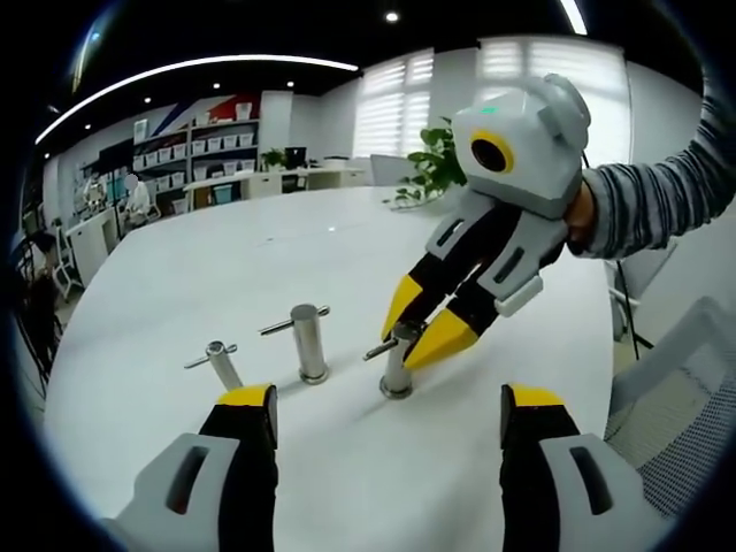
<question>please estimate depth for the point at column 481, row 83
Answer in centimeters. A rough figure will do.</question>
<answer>It's about 199 centimeters away.</answer>
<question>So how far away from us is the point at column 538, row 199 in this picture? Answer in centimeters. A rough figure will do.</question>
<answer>Looks like 11 centimeters.</answer>
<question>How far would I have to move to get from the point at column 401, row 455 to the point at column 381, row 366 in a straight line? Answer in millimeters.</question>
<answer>Looks like 85 millimeters.</answer>
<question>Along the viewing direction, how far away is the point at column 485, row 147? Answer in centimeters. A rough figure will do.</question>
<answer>I'd say 11 centimeters.</answer>
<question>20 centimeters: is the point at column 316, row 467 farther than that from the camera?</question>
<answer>No</answer>
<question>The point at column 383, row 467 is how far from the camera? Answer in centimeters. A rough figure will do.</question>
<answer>The point at column 383, row 467 sits about 12 centimeters away.</answer>
